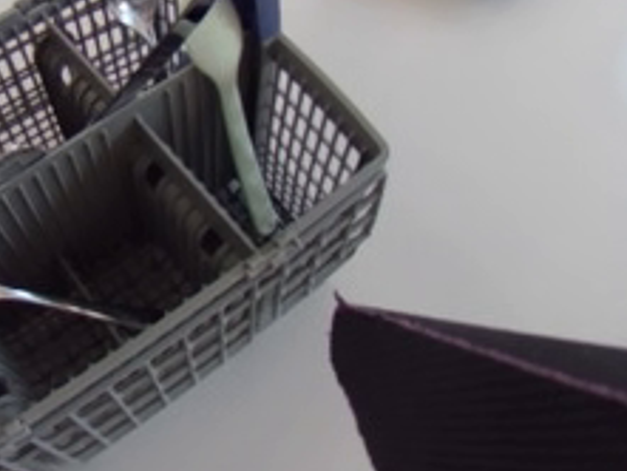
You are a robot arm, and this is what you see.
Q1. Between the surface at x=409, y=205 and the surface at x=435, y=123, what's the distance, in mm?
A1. 62 millimeters.

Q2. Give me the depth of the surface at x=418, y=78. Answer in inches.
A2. 16.2 inches.

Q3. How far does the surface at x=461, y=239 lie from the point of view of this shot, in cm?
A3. 37.1 centimeters.

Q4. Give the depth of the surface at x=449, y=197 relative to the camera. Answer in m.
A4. 0.381 meters.

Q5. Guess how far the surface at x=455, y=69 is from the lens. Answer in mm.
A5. 421 millimeters.

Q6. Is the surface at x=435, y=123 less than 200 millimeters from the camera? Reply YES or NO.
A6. NO.

